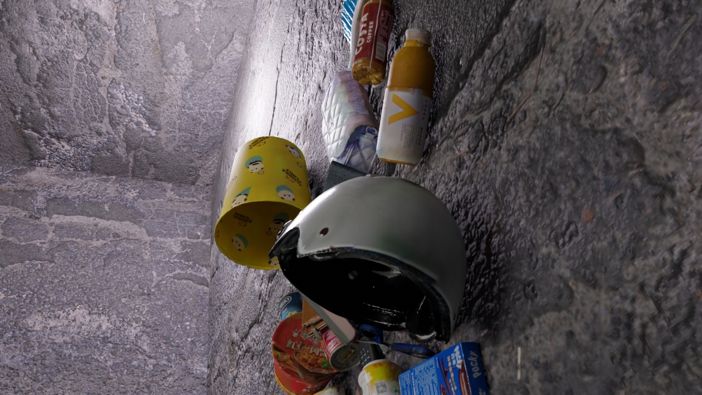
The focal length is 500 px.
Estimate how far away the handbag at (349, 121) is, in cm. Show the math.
Opposite edges: (349, 70), (349, 167)
Physical size ≈ 17.9 cm
Size in the image = 167 - 70 = 97 px
Depth = focal length × physical size / size in the image = 500 × 17.9 / 97 = 92.3 cm
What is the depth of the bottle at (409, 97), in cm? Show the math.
Opposite edges: (418, 28), (397, 163)
Physical size ≈ 19.5 cm
Size in the image = √((418 - 397)² + (163 - 28)²) = 137 px
Depth = focal length × physical size / size in the image = 500 × 19.5 / 137 = 71.2 cm
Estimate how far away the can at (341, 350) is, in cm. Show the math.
Opposite edges: (319, 330), (358, 364)
Physical size ≈ 8.7 cm
Size in the image = √((358 - 319)² + (364 - 330)²) = 52 px
Depth = focal length × physical size / size in the image = 500 × 8.7 / 52 = 83.7 cm
